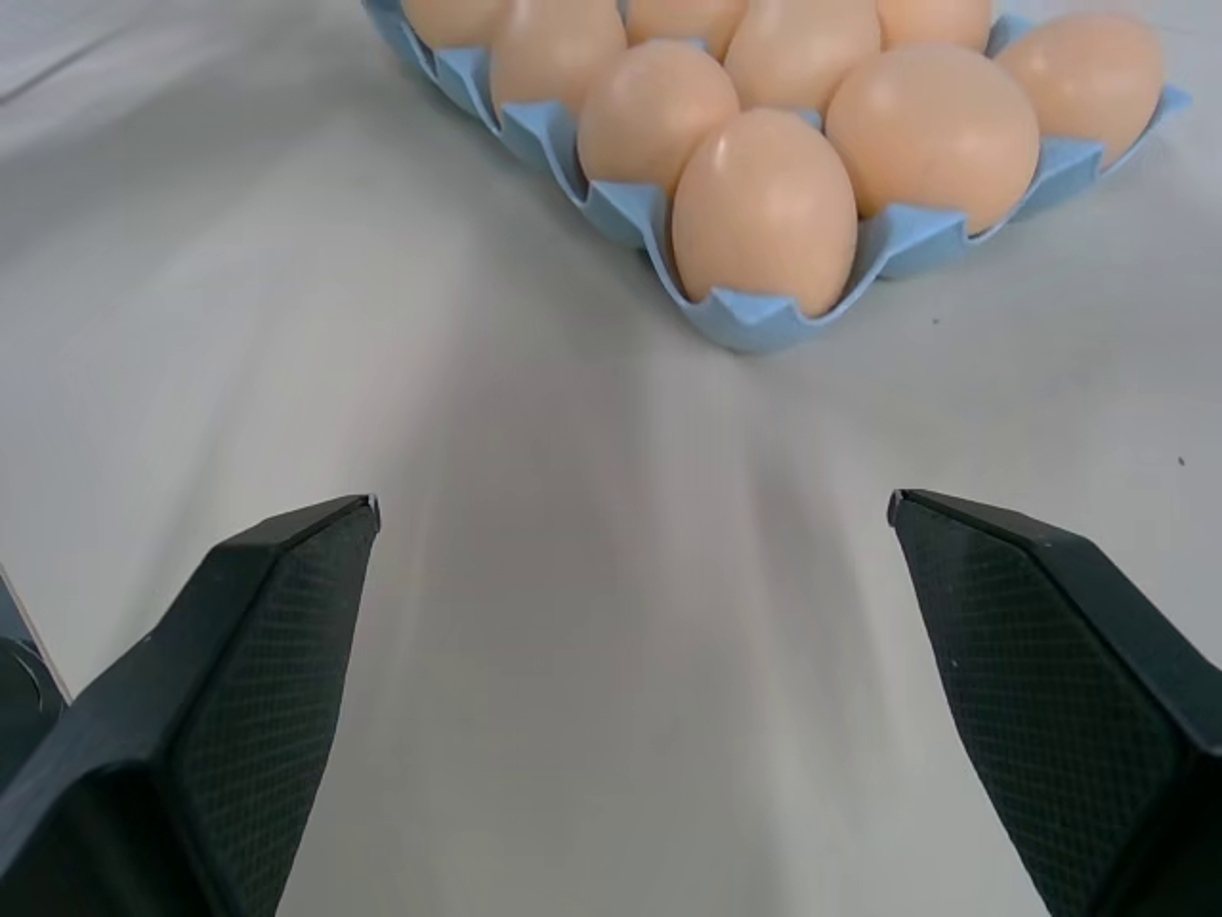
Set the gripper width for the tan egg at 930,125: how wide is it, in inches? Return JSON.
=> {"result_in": 1.8}
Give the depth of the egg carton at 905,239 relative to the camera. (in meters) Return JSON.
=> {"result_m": 0.157}
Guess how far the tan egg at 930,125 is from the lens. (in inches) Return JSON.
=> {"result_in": 6.4}
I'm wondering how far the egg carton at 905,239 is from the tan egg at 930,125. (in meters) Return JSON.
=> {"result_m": 0.029}
